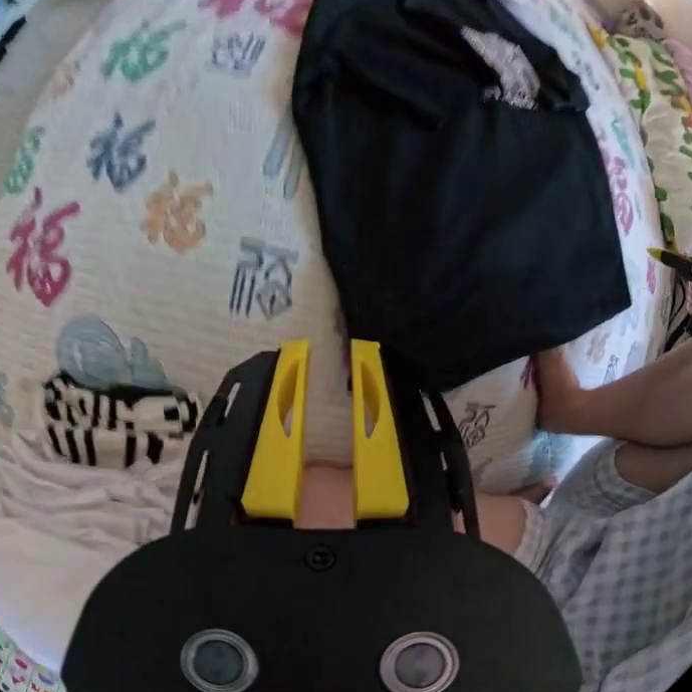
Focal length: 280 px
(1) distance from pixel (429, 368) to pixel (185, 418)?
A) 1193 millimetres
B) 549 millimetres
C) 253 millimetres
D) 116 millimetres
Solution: C)
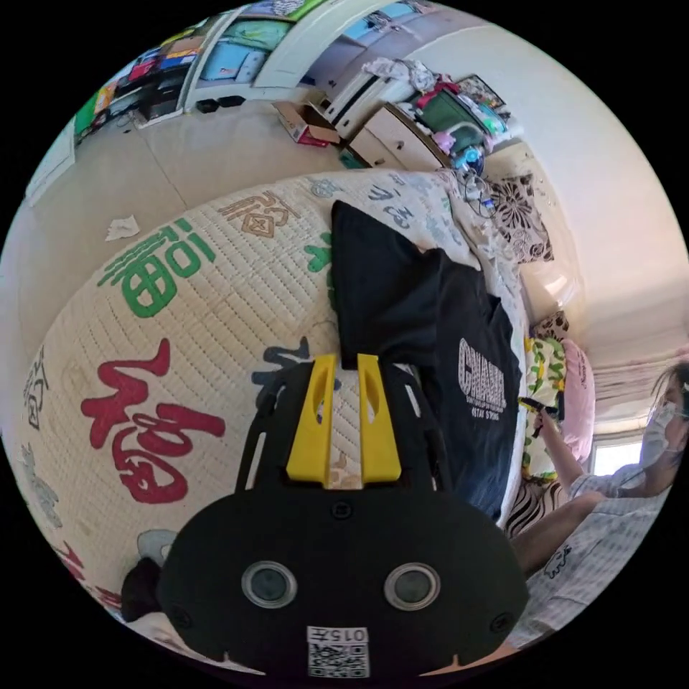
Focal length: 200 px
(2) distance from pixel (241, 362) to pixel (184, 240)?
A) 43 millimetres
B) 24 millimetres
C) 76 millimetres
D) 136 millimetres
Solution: D)
